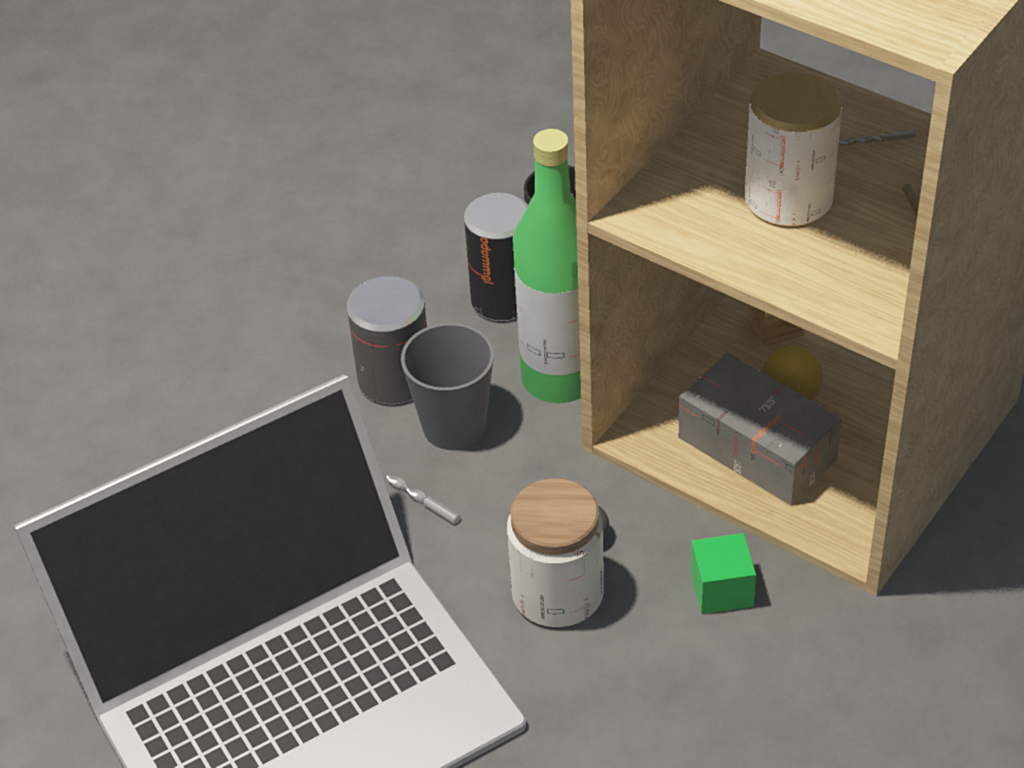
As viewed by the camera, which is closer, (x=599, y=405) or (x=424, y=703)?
(x=424, y=703)

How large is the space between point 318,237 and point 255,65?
31.2 cm

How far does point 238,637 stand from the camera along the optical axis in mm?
1762

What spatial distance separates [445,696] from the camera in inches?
67.67

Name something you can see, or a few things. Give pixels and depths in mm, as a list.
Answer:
- ball [795, 370]: 1887 mm

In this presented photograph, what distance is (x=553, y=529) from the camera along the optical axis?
1703 mm

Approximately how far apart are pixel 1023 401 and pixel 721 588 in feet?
1.29

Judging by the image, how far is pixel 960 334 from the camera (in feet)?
5.43

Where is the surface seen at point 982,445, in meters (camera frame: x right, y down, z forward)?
(0.442, 0.058, 1.891)

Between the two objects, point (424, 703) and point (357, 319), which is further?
point (357, 319)

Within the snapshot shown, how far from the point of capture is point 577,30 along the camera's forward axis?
155.3cm

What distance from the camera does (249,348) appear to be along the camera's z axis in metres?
2.03

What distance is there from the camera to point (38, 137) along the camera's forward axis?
227.1 cm

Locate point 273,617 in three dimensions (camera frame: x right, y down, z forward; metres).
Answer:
(-0.210, 0.206, 1.772)

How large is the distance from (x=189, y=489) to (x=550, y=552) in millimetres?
311

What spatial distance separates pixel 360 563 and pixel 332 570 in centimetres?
2.7

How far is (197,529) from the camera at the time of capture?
1.72 metres

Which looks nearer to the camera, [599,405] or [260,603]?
[260,603]
